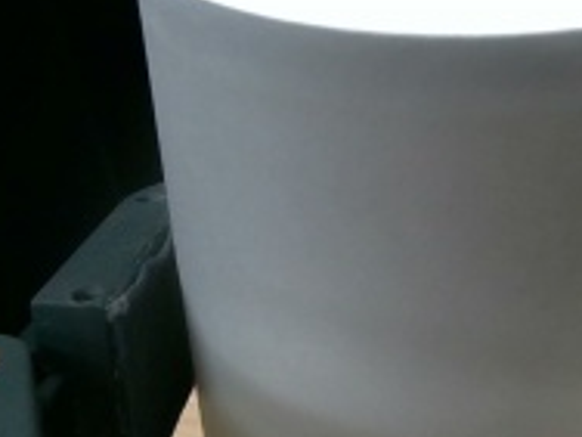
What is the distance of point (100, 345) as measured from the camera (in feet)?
0.224

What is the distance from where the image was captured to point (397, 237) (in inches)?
2.01

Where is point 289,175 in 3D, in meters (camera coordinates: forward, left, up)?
(0.052, 0.000, 0.003)

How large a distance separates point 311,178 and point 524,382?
0.027 m

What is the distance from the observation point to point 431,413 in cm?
6.0

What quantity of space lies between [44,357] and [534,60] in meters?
0.053

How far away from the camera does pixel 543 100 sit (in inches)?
1.73

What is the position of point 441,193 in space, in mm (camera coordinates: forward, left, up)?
(48, -11, 2)

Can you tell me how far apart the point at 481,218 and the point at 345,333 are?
1.6 cm

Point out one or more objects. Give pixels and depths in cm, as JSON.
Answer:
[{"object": "cup", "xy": [438, 125], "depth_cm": 4.5}]

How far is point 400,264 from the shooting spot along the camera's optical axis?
5.2 centimetres

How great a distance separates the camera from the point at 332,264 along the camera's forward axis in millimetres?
54

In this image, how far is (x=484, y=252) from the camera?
0.051 metres

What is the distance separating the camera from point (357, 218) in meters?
0.051
